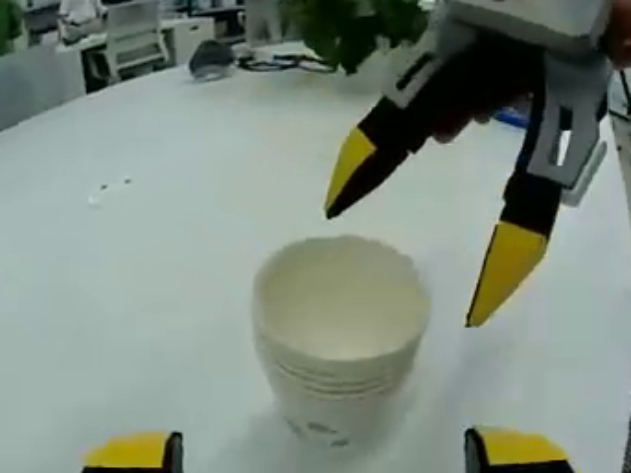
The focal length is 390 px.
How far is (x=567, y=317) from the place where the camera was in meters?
0.298

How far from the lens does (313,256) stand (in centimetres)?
18.5

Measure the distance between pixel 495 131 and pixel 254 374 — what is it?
2.064ft

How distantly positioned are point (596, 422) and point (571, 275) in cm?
17.6

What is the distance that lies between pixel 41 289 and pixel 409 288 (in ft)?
1.108

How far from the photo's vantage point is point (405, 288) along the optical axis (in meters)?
0.172

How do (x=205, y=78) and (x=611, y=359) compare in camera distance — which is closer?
(x=611, y=359)

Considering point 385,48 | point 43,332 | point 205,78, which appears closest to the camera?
point 43,332

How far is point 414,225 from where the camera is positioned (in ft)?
1.316

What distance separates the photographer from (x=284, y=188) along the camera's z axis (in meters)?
0.454

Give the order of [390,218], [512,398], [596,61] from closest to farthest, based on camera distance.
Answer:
[596,61] < [512,398] < [390,218]

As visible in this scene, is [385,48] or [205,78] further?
[205,78]

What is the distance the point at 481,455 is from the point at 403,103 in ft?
0.566

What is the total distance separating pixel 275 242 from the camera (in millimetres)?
371

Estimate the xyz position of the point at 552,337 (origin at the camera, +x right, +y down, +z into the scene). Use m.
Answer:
(0.203, 0.085, 0.279)

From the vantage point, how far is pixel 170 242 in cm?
36.9

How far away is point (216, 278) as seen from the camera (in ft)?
1.077

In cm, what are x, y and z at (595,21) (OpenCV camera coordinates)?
(11.9, -9.4, 11.5)

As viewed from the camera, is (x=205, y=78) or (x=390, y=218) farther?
(x=205, y=78)

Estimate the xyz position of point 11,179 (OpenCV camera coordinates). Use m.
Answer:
(-0.498, -0.099, 0.488)

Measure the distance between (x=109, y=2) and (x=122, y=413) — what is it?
4997 mm

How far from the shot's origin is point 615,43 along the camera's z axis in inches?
5.79

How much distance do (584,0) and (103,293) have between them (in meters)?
0.389
